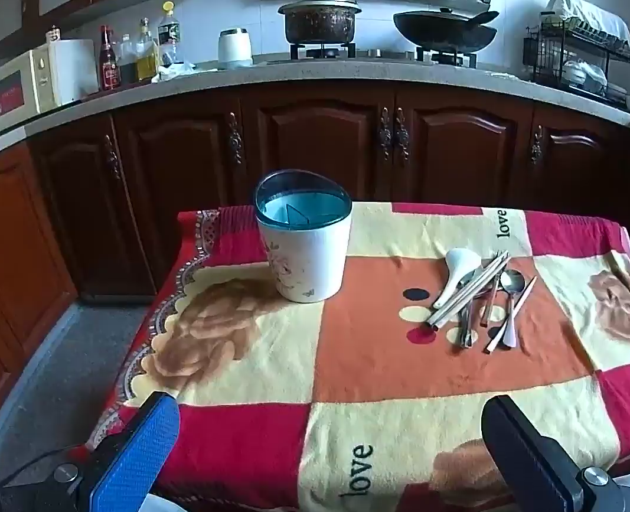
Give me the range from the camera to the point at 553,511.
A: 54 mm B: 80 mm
A
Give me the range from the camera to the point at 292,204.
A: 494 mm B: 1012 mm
A
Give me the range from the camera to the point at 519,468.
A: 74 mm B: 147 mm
A
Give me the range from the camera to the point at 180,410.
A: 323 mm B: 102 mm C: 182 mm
A
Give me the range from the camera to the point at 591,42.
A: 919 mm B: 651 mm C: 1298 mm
A
